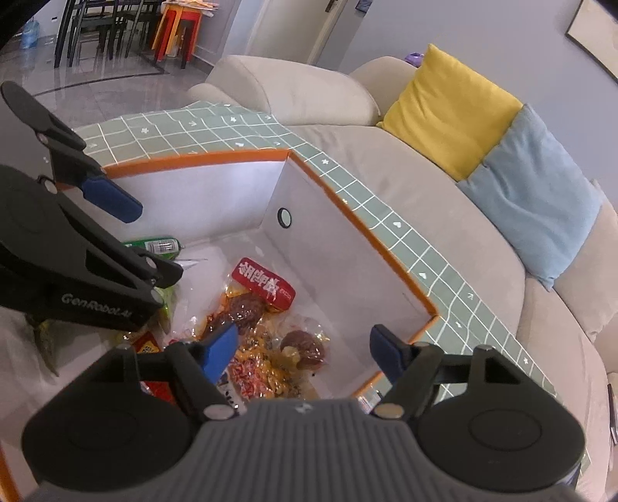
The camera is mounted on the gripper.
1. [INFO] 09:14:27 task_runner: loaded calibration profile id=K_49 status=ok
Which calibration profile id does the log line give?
The calibration profile id is K_49.
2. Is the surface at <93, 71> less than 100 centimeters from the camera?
Nope
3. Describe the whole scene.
An open box with white inner walls and orange-brown edges holds several packaged items, some in clear plastic and one with a red label. It rests on a green cloth with a white grid pattern, with black gripper parts in the foreground. Behind it is a beige sofa with a yellow cushion and a light blue one, and a tiled floor is visible in the background.
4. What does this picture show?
A black robotic gripper is reaching over an open box of packaged items that sits on a green grid-patterned cloth beside a beige sofa.
